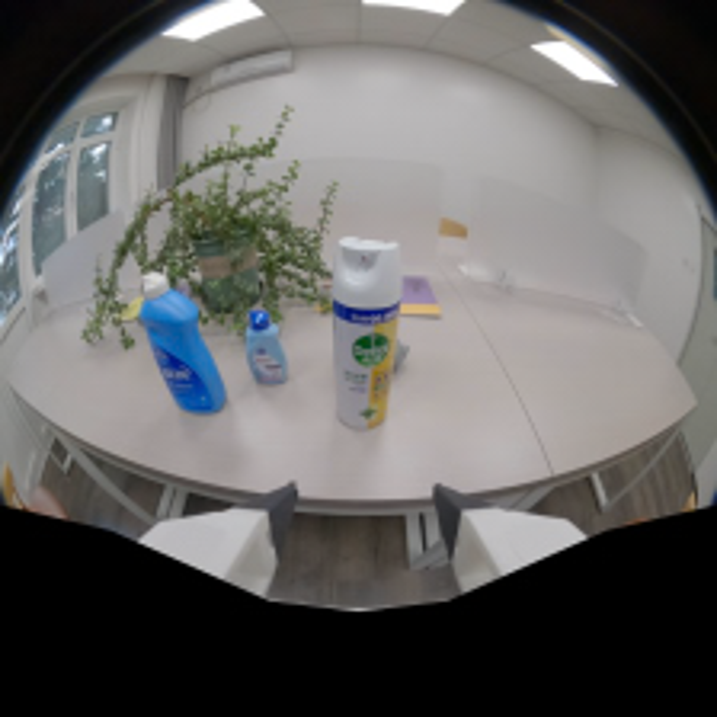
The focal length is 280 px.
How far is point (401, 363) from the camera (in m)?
0.436
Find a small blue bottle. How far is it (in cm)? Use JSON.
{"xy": [264, 353], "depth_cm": 35.6}
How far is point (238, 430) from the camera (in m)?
0.325
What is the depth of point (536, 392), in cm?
39.0
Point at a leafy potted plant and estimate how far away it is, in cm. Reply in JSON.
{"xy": [235, 251], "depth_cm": 46.2}
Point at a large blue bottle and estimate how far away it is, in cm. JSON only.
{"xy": [171, 318], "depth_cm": 25.0}
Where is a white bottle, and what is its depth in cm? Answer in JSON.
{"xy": [366, 273], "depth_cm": 22.4}
